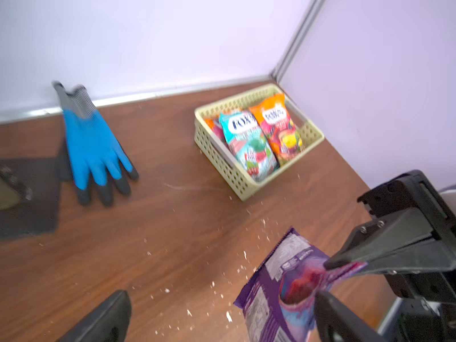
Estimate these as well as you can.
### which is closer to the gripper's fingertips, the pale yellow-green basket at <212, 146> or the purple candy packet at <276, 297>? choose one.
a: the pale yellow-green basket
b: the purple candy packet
b: the purple candy packet

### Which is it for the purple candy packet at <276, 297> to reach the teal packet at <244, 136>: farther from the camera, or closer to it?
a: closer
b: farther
b: farther

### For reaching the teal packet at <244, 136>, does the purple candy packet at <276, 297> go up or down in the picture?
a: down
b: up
b: up

